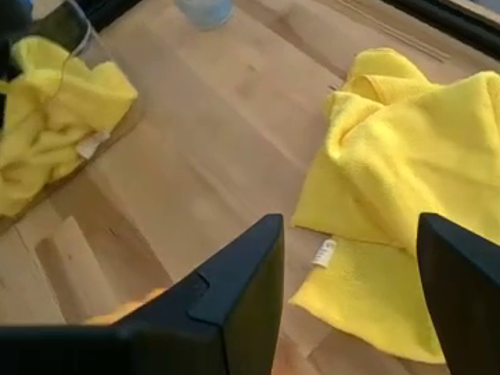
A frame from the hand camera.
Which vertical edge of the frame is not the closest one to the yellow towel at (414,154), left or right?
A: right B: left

B

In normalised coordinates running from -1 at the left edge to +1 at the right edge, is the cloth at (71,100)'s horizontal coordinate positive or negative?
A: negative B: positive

A

